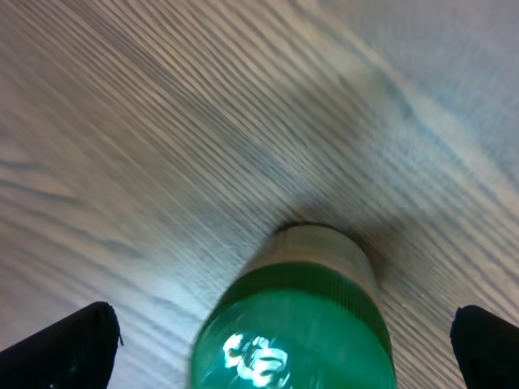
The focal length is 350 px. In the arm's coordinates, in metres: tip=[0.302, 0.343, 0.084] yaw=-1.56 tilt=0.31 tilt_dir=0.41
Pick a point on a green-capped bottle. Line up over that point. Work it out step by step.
Green-capped bottle: pixel (293, 334)
Where the gripper would land: (291, 309)
Error right in the picture ≈ 0.001 m
Error up in the picture ≈ -0.005 m
Picture right, in the arm's axes = (cos(yaw), sin(yaw)) = (cos(-1.56), sin(-1.56)) = (0.011, -1.000)
Picture up, in the arm's axes = (-sin(yaw), cos(yaw)) = (1.000, 0.011)
Move = error right × picture right + error up × picture up = 0.001 × (0.011, -1.000) + (-0.005) × (1.000, 0.011) = (-0.005, -0.001) m
Goal = tip + move = (0.302, 0.343) + (-0.005, -0.001) = (0.297, 0.342) m
Length of the move = √((-0.005)² + (-0.001)²) = 0.005 m
Lined up to begin with (within 0.02 m)? 0.005 < 0.02, so yes
